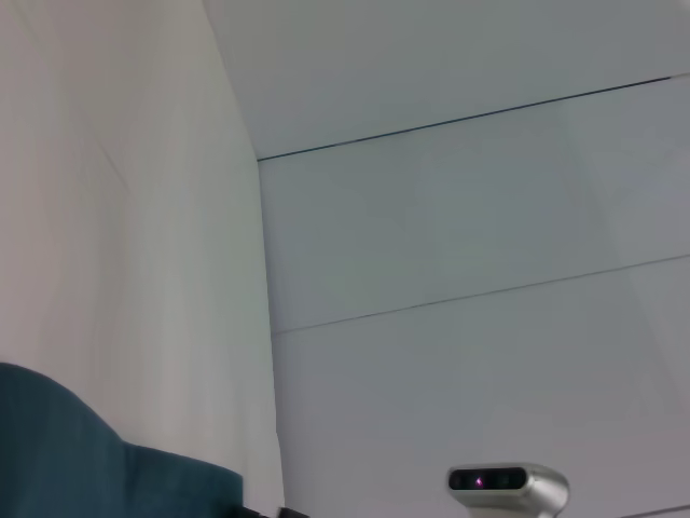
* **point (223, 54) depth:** 1.115 m
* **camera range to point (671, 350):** 1.021 m
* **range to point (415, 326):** 1.096 m
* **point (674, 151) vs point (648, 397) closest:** Point (648, 397)
